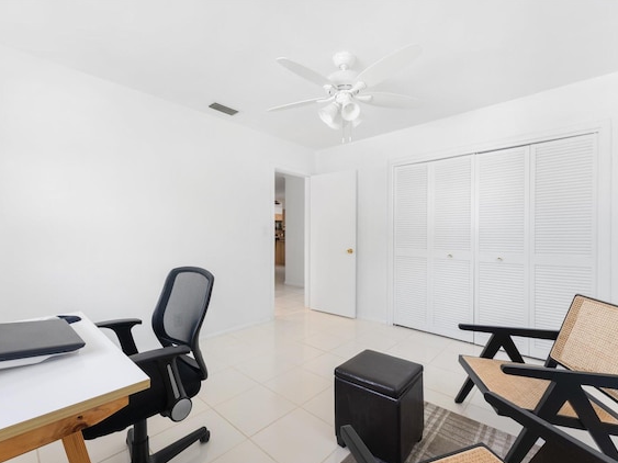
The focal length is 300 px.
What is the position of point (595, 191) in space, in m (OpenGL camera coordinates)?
(2.46, 0.34, -2.62)

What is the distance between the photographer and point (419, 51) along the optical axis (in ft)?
5.29

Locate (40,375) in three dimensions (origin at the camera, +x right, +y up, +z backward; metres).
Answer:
(-0.85, -0.46, -0.93)

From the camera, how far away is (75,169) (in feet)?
7.98

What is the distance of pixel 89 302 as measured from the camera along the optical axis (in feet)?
8.18

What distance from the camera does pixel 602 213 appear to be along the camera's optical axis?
2.59 metres

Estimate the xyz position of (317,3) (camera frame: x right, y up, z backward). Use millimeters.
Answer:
(50, 1334, -1754)

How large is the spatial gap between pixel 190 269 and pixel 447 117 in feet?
10.6

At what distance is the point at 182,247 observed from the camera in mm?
3132

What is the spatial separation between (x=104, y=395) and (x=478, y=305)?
3.41 meters

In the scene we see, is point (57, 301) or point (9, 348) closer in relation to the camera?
point (9, 348)

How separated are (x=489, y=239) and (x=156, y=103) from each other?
366 cm

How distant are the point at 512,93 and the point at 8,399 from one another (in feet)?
12.7

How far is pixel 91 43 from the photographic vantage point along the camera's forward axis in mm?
2112

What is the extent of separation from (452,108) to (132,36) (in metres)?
2.97

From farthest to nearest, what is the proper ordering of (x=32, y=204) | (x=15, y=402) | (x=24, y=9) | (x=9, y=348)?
1. (x=32, y=204)
2. (x=24, y=9)
3. (x=9, y=348)
4. (x=15, y=402)

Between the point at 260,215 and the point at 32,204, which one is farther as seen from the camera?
the point at 260,215

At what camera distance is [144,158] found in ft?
9.31

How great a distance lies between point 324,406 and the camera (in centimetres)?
210

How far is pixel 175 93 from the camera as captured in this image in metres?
2.87

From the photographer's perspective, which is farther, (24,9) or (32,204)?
(32,204)

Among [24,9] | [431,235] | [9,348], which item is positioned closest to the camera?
[9,348]

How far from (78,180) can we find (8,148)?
17.8 inches
